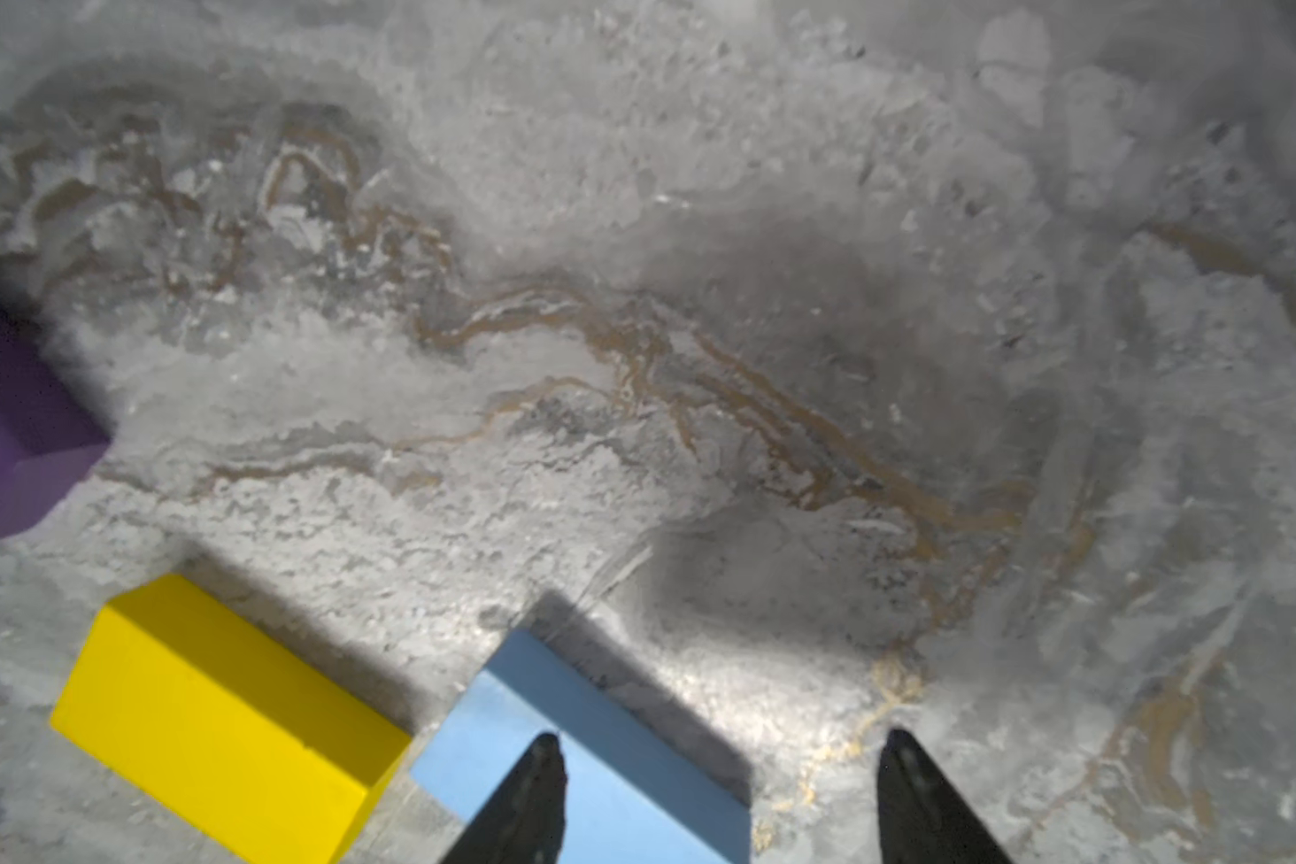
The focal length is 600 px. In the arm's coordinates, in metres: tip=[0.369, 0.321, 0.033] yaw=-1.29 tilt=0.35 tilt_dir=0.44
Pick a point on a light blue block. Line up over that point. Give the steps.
Light blue block: pixel (629, 837)
Spot straight below the gripper: (740, 688)
Gap right in the image ≈ -0.018 m
Gap up in the image ≈ -0.021 m
Image right, in the arm's axes = (cos(yaw), sin(yaw)) = (cos(-1.29), sin(-1.29)) = (0.277, -0.961)
Image up, in the arm's axes = (-sin(yaw), cos(yaw)) = (0.961, 0.277)
Move = gap right × image right + gap up × image up = -0.018 × (0.277, -0.961) + (-0.021) × (0.961, 0.277) = (-0.025, 0.011) m
Target = tip + move = (0.369, 0.321) + (-0.025, 0.011) = (0.344, 0.332) m
Distance to move = √((-0.025)² + 0.011²) = 0.027 m
Already lined up (within 0.02 m)? 0.027 ≥ 0.02, so no
